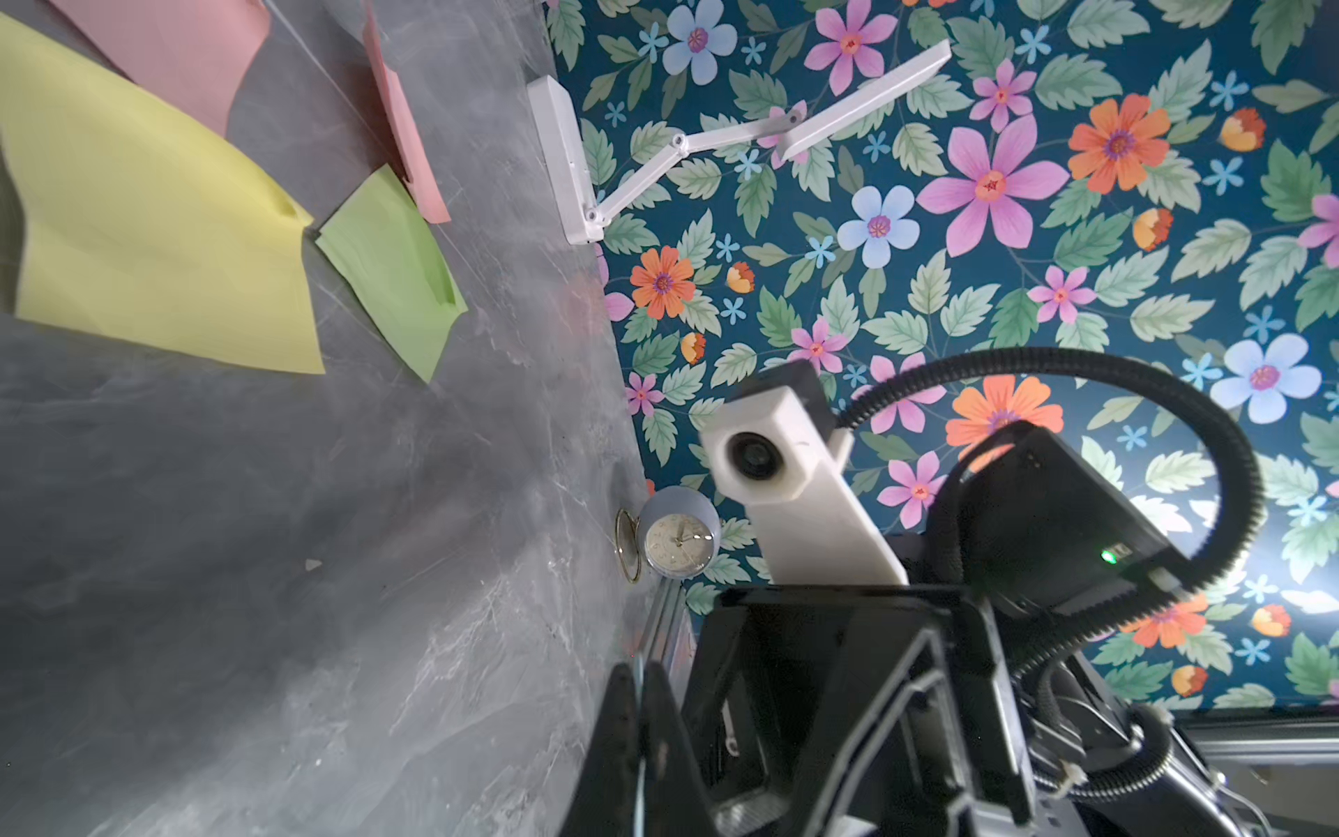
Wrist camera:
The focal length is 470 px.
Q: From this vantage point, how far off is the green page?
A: Roughly 218 millimetres from the viewpoint.
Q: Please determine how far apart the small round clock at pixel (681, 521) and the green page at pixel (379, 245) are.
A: About 340 millimetres, straight-line.
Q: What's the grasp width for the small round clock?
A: About 84 millimetres across.
